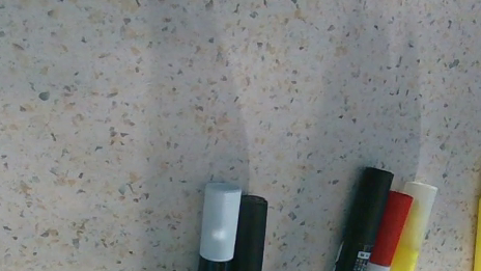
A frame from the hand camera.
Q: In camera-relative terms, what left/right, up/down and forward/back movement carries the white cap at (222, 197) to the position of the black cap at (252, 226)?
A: 0.013 m right, 0.013 m down and 0.009 m forward
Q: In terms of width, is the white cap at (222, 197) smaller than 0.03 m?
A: Yes
